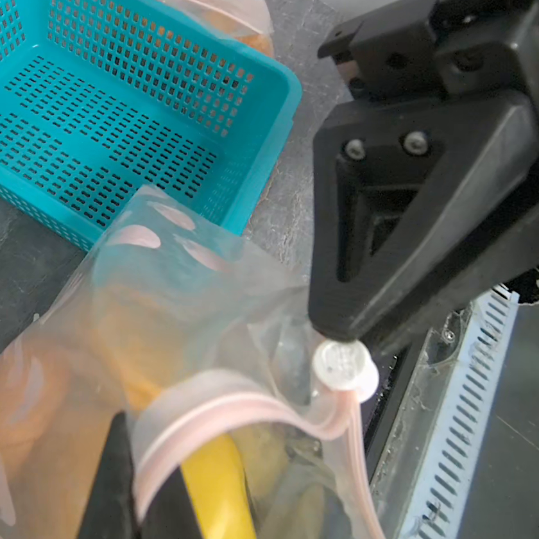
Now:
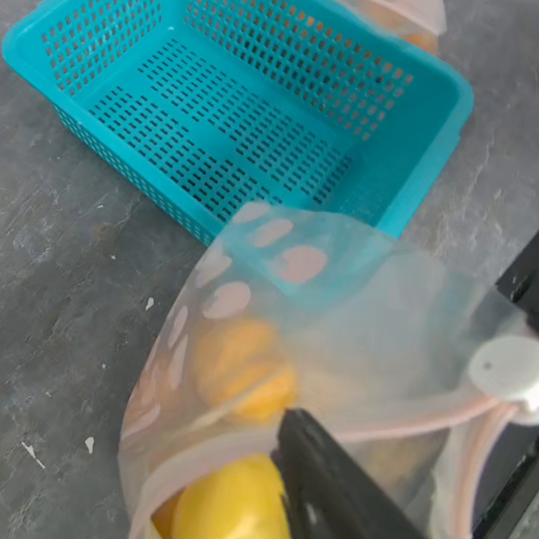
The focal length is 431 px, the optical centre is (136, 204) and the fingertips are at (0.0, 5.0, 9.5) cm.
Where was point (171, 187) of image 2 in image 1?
[46, 200]
